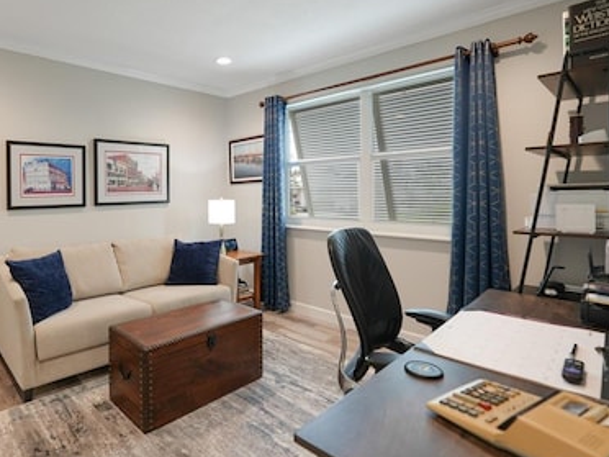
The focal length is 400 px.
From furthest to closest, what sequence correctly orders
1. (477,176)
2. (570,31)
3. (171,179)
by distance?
(171,179) > (477,176) > (570,31)

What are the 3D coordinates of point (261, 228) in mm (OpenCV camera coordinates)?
(-541, -12, 4449)

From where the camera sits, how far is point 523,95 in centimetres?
300

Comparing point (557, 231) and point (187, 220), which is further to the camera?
point (187, 220)

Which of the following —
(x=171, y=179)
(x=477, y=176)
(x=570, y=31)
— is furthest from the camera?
(x=171, y=179)

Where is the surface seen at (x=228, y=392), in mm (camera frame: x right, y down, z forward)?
(-517, 1027, 2549)

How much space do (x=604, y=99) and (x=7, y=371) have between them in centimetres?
431

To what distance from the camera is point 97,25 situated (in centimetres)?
261

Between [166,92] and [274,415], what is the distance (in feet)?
10.9

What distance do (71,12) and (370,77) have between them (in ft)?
8.10

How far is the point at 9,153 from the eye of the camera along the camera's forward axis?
2783 millimetres

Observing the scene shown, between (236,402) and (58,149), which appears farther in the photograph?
(58,149)

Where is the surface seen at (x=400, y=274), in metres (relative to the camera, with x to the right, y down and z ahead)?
(0.74, 0.36, 3.62)

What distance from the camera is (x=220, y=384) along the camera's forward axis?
2.49 meters

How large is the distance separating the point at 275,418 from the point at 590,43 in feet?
8.22

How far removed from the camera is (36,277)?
242 cm

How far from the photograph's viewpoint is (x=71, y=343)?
2369 mm

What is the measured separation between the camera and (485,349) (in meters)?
1.42

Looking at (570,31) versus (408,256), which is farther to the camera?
(408,256)

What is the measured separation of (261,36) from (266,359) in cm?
256

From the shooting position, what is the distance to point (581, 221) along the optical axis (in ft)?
8.12

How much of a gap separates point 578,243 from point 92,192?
3.74 meters

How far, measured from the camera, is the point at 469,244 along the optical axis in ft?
10.2
